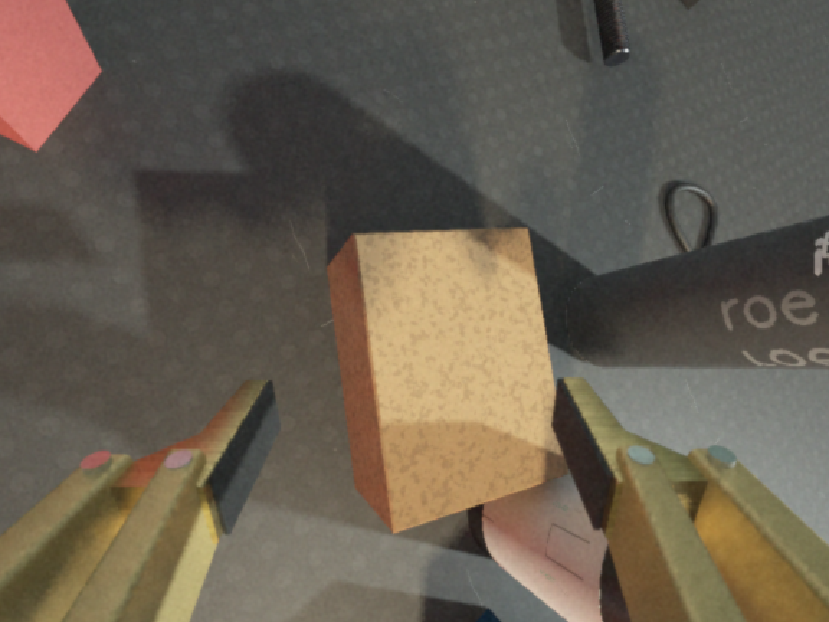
Q: Ignoring left-right and up-down, how far ahead of the fingers along the approach axis is the point at (603, 74) (millimetres)?
A: 225 mm
Q: how much left or right till im lined up with the can near (750, 301)
Measure in millimetres.
A: 116 mm right
Q: sideways + vertical offset from gripper axis to the point at (603, 74)
Measure in millimetres.
A: 120 mm right, 96 mm up
Q: Give the distance from the end effector fingertips to the box near (442, 370). Measure in millimetres.
A: 37 mm
Q: sideways + vertical offset from gripper axis to the bolt near (606, 5)
Measure in millimetres.
A: 115 mm right, 133 mm up
Q: left or right to line up w/ the point at (301, 172)?
A: left
Q: Which way and how far, horizontally and vertically, to line the fingers up with the point at (137, 421) (millimetres)?
A: 105 mm left, 35 mm down
Q: In the gripper's own coordinates, how far up or down is the can near (750, 301) from its approach axis (millimetres)?
A: 9 mm up
